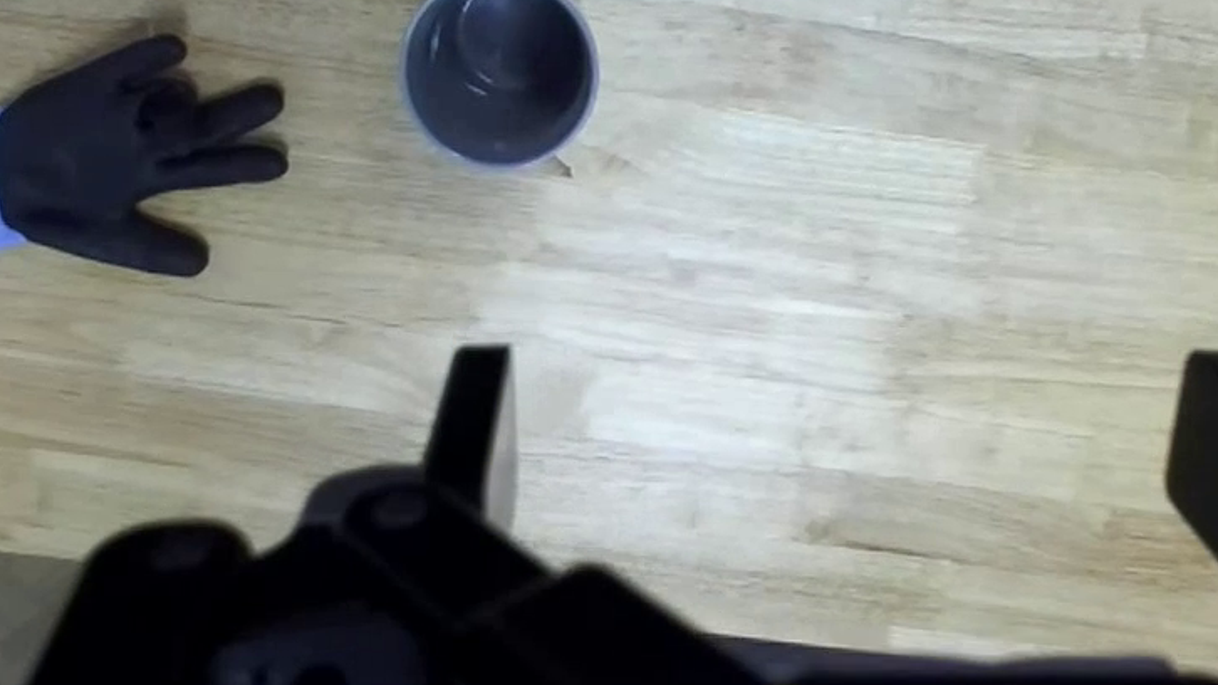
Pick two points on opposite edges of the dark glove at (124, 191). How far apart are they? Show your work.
True span ≈ 11.2 cm
Edge pixels: (74, 68), (158, 272)
Span in the image = √((158 − 74)² + (272 − 68)²) = 221 px
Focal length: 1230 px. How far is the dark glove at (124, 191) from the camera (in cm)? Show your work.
Distance = focal length × true span ÷ span in the image = 1230 × 11.2 ÷ 221 = 62.3 cm
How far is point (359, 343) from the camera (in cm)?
68.6
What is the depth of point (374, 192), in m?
0.658
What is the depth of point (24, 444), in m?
0.698
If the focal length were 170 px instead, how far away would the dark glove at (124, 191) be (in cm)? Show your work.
Distance = focal length × true span ÷ span in the image = 170 × 11.2 ÷ 221 = 8.6 cm
